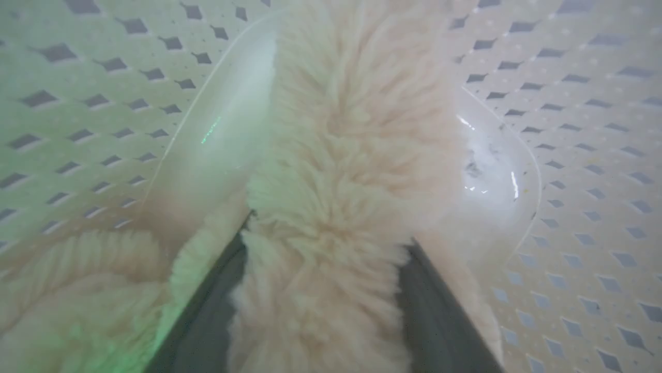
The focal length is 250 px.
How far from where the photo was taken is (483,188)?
5.92 inches

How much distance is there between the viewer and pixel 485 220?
152mm
